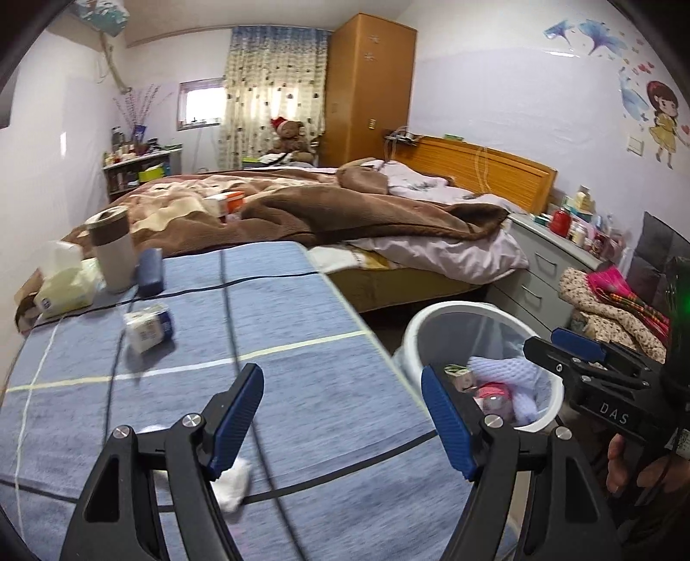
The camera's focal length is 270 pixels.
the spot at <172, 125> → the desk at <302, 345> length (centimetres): 276.8
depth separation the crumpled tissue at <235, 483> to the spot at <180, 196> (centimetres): 60.7
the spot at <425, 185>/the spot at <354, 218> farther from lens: spot at <425, 185>
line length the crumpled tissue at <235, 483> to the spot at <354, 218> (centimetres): 70.5
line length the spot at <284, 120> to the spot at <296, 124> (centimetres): 13.8
